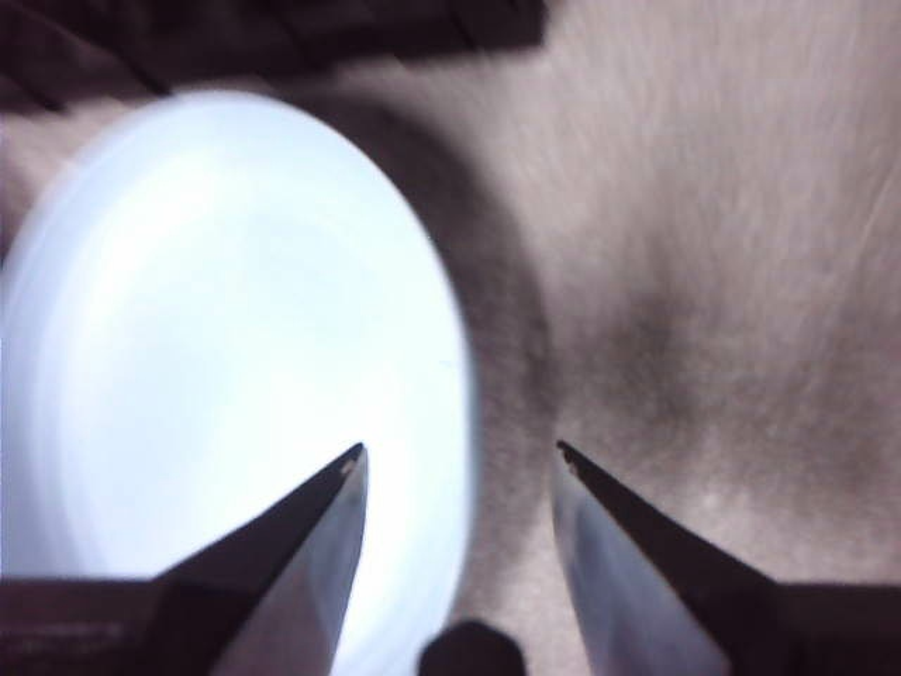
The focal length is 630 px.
Give the two-axis move, ignoring depth, that centers the gripper on the plate at [230, 306]. (Unit: millimeters)

79 mm left, then 4 mm up

What advance is still needed to bring the fingertips level with the plate at [230, 306]? (Unit: millimeters)

91 mm

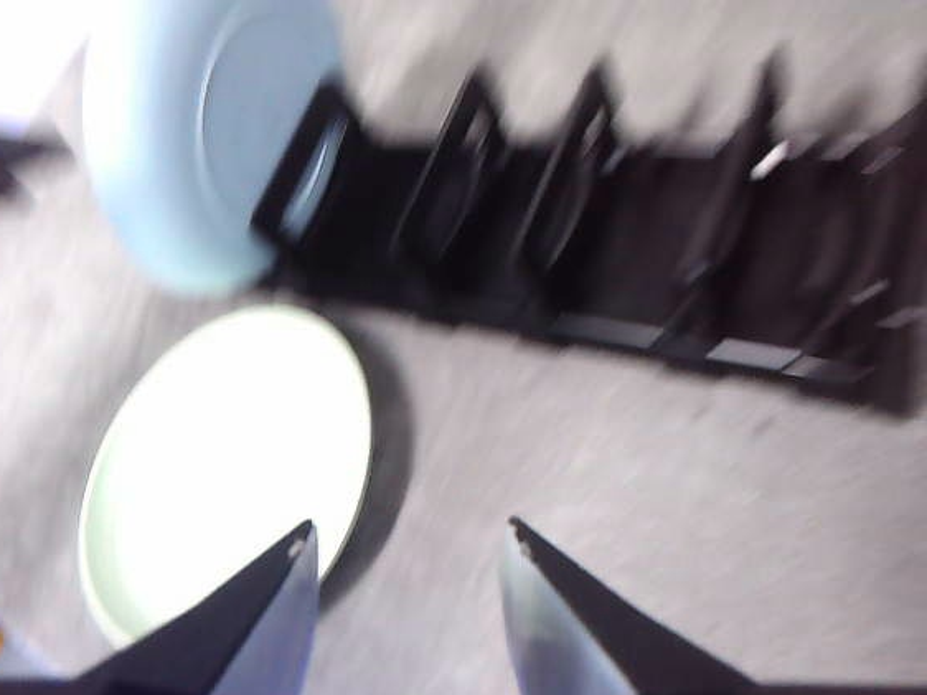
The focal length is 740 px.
Give the two-axis move, ignoring depth, that centers the gripper on the blue plate at [198, 86]. (Unit: millimeters)

101 mm left, then 80 mm up

What advance is still needed to bring the fingertips level with the blue plate at [198, 86]? (Unit: millimeters)

269 mm

